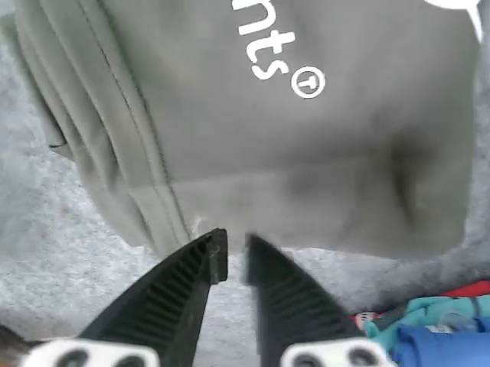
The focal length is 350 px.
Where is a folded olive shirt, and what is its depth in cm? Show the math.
Pixel: (306, 152)
Edges: (45, 129), (473, 129)
Size in pixels = 473 − 45 = 428 px
True size ≈ 20.5 cm
Distance = focal length × true size / size in pixels = 350 × 20.5 / 428 = 16.8 cm
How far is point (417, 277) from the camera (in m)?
0.211
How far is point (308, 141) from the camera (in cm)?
16.0
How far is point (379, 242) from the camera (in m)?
0.188
